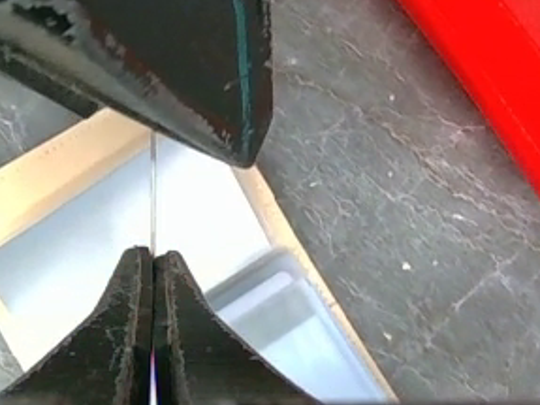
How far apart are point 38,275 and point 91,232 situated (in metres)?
0.023

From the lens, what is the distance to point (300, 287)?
258 millimetres

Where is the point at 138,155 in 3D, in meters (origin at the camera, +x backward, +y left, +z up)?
(-0.259, 0.047, 0.017)

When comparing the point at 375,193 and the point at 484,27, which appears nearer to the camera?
the point at 484,27

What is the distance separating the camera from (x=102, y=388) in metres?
0.080

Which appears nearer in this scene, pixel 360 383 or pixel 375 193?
pixel 360 383

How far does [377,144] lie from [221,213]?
0.066 m

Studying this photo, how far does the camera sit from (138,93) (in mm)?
103

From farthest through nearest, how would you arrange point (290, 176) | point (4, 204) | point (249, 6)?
point (290, 176) → point (4, 204) → point (249, 6)

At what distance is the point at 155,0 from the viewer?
103mm

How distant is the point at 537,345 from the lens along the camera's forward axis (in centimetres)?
28.3

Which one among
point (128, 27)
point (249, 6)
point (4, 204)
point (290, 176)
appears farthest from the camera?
point (290, 176)

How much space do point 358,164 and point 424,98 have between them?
3.7 centimetres

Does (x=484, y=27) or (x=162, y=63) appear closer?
(x=162, y=63)

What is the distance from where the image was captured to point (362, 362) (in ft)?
0.847

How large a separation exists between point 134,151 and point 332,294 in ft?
0.284

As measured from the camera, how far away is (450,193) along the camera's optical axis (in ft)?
0.933

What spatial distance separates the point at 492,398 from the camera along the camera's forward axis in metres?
0.277

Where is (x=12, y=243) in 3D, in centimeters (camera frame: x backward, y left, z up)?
(-24.3, 8.8, -1.4)

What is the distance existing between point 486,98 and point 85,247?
0.144 metres

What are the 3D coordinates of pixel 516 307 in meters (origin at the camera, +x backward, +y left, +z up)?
(-0.283, -0.088, -0.038)

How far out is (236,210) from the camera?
260 mm

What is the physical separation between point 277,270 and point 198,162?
4.7 centimetres
